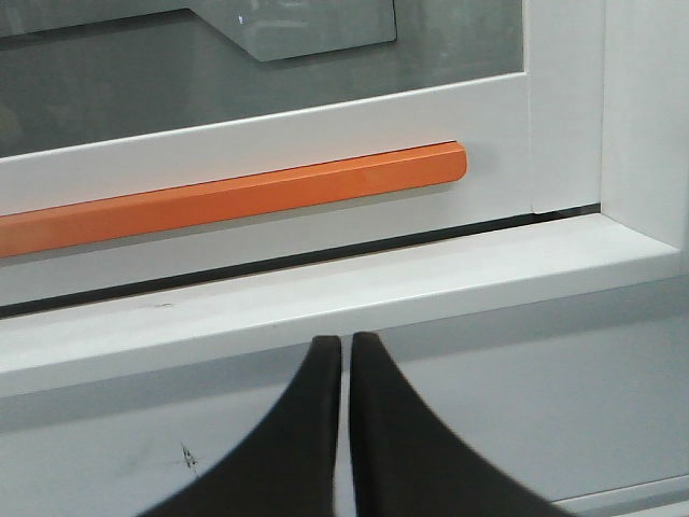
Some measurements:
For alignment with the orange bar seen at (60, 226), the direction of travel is left.
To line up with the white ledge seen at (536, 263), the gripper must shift right.
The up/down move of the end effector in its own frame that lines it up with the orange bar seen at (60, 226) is 4.7 centimeters down.
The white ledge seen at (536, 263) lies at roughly 36.7 centimeters from the camera.
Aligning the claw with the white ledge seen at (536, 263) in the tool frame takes 13.3 centimeters to the right and 7.4 centimeters down.
